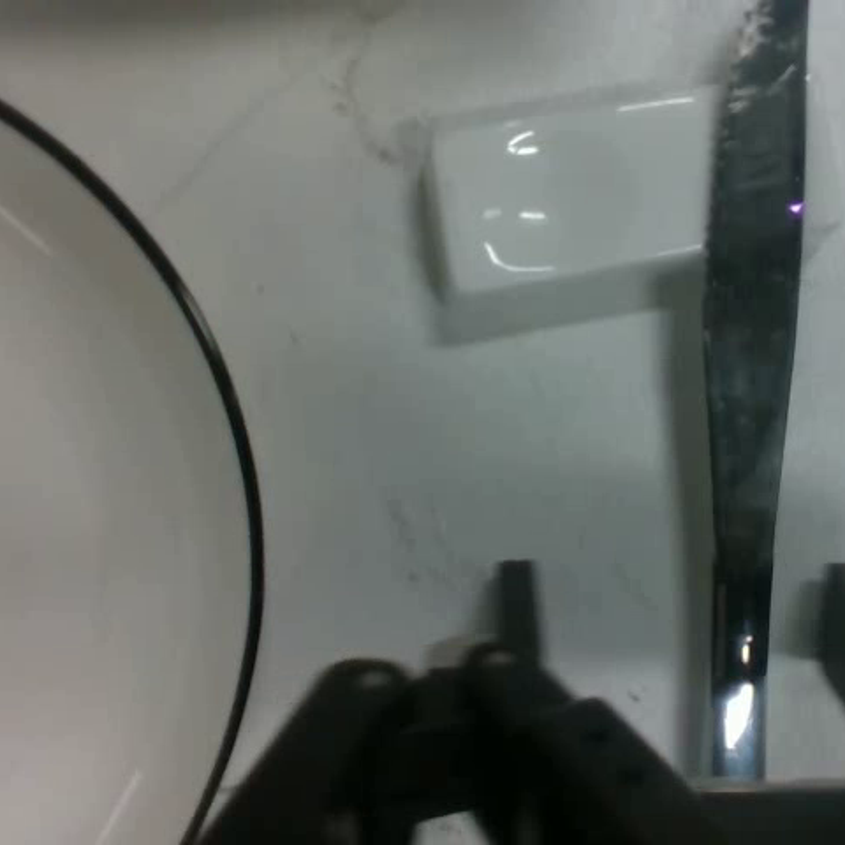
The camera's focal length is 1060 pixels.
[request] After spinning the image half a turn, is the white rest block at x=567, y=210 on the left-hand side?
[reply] Yes.
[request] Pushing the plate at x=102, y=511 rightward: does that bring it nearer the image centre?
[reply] Yes.
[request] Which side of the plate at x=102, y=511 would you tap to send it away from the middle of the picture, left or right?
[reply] Right.
